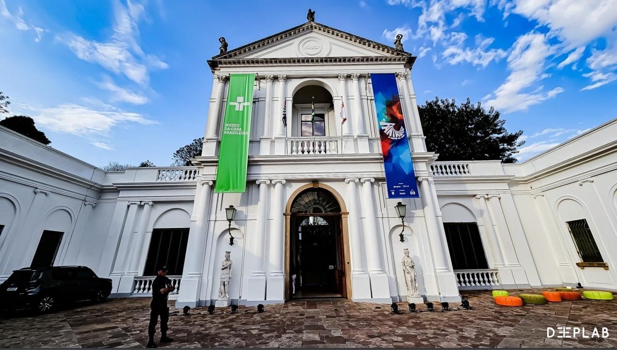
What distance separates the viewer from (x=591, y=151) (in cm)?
930

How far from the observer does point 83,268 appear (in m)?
9.12

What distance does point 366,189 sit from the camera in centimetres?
902

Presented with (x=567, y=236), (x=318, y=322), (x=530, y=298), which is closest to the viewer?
(x=318, y=322)

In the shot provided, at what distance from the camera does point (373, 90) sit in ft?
34.3

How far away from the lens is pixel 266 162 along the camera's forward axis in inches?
368

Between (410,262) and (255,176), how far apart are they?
20.9ft

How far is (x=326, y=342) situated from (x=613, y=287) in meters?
11.8

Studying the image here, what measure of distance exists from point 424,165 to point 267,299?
301 inches

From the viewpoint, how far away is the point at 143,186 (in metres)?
11.7

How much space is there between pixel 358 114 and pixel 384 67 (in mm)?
3155

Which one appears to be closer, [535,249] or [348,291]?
[348,291]

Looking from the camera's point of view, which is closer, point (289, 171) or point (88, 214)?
point (289, 171)

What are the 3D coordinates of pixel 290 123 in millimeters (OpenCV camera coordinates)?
(-803, -2271, 10453)

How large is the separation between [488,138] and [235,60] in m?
21.0

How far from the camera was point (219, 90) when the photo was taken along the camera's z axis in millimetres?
10789

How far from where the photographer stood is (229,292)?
26.5 feet

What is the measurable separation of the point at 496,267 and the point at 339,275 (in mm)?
7158

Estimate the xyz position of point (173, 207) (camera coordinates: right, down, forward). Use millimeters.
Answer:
(-6695, 1590, 11688)

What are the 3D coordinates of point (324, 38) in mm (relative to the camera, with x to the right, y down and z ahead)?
(807, -7103, 12258)

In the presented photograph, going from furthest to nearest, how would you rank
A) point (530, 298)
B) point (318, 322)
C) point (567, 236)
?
point (567, 236) > point (530, 298) > point (318, 322)

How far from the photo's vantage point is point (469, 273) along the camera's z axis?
34.0 feet

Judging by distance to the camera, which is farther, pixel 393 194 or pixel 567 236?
pixel 567 236
